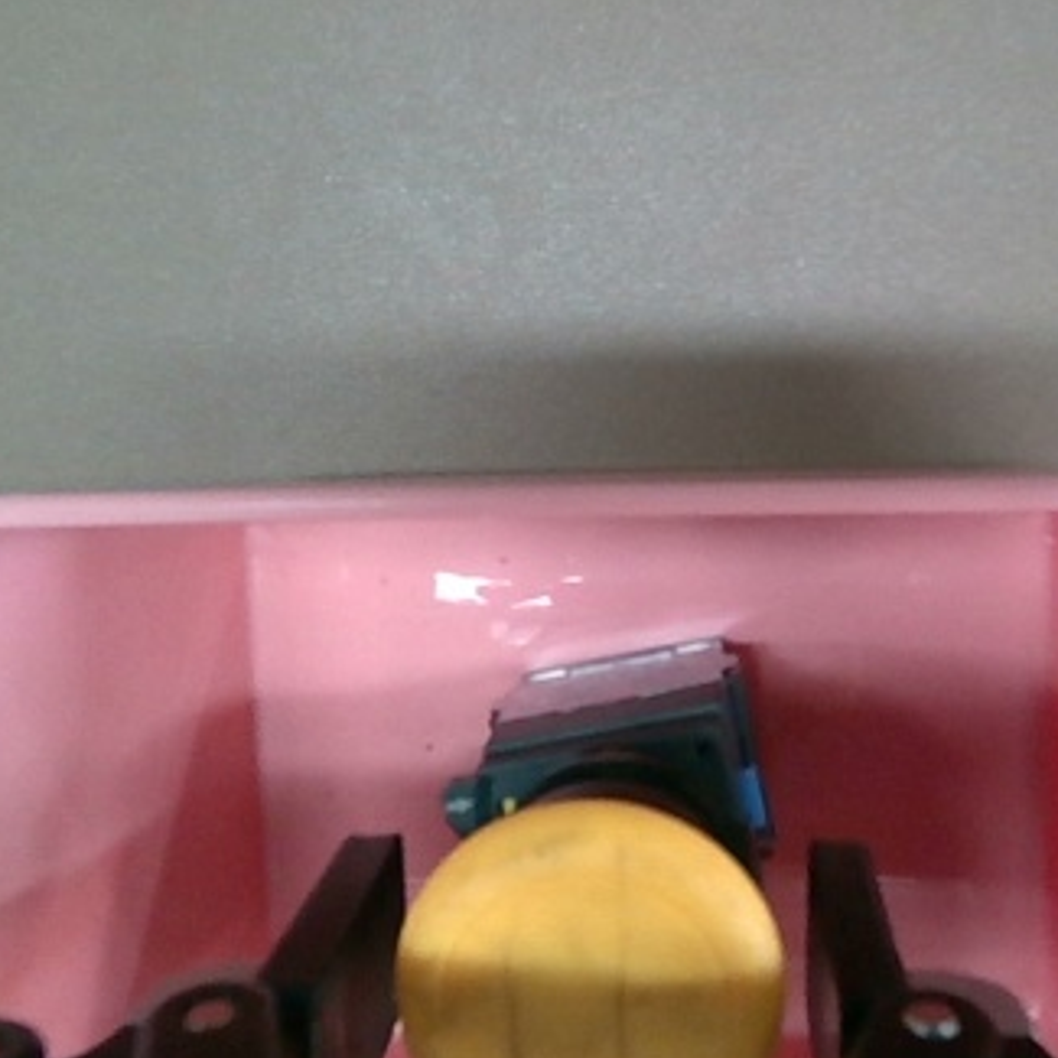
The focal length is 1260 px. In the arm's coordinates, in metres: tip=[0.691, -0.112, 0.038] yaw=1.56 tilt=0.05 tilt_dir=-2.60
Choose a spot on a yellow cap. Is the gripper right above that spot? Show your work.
Yellow cap: pixel (590, 955)
Spot straight below the gripper: (612, 912)
Offset right in the picture ≈ 0.001 m
Offset up in the picture ≈ 0.014 m (as if seen from straight overhead; perspective puts the point's pixel below the landing spot)
Picture right, in the arm's axes = (cos(yaw), sin(yaw)) = (cos(1.56), sin(1.56)) = (0.011, 1.000)
Picture up, in the arm's axes = (-sin(yaw), cos(yaw)) = (-1.000, 0.011)
Move = offset right * picture right + offset up * picture up = 0.001 * (0.011, 1.000) + 0.014 * (-1.000, 0.011) = (-0.014, 0.001) m
Goal = tip + move = (0.691, -0.112) + (-0.014, 0.001) = (0.677, -0.111) m
Distance to move = sqrt((-0.014)^2 + 0.001^2) = 0.014 m
Lined up (within 0.02 m)? 0.014 < 0.02, so yes
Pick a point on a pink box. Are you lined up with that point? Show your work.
Pink box: pixel (1030, 678)
Spot straight below the gripper: (612, 912)
Offset right in the picture ≈ 0.063 m
Offset up in the picture ≈ 0.021 m
Picture right, in the arm's axes = (cos(yaw), sin(yaw)) = (cos(1.56), sin(1.56)) = (0.011, 1.000)
Picture up, in the arm's axes = (-sin(yaw), cos(yaw)) = (-1.000, 0.011)
Move = offset right * picture right + offset up * picture up = 0.063 * (0.011, 1.000) + 0.021 * (-1.000, 0.011) = (-0.020, 0.063) m
Goal = tip + move = (0.691, -0.112) + (-0.020, 0.063) = (0.671, -0.049) m
Distance to move = sqrt((-0.020)^2 + 0.063^2) = 0.066 m
Lined up (within 0.02 m)? 0.066 >= 0.02, so no
